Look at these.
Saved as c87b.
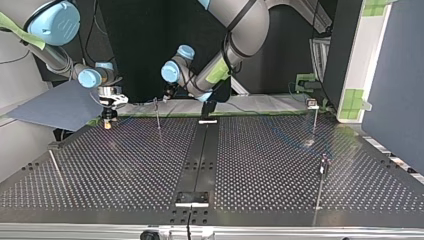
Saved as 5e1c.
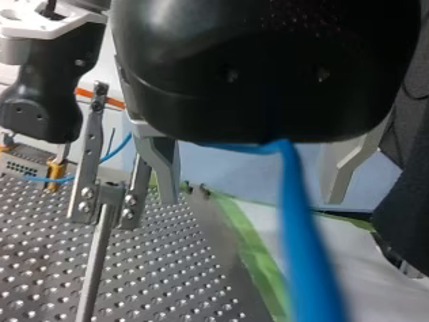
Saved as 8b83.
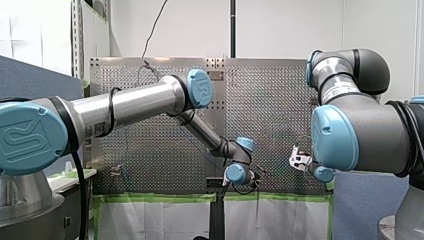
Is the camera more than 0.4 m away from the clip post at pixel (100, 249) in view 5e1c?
no
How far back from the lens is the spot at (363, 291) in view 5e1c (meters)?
~0.47 m
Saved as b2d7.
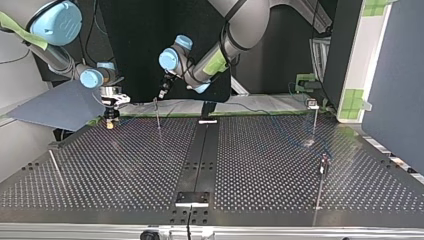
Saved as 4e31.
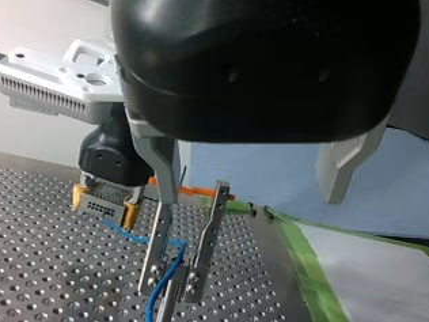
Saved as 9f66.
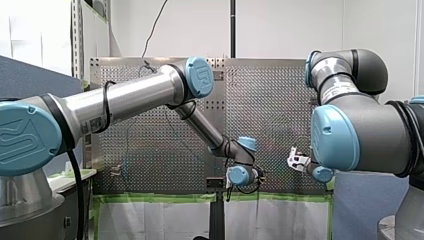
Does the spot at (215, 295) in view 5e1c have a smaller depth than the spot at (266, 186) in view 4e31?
yes
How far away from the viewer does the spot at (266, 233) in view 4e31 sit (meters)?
~0.59 m
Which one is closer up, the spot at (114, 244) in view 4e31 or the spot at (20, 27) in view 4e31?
the spot at (114, 244) in view 4e31
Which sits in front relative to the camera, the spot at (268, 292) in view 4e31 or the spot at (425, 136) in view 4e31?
the spot at (268, 292) in view 4e31
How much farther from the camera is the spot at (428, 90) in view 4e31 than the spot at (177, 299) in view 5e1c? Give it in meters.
0.74 m
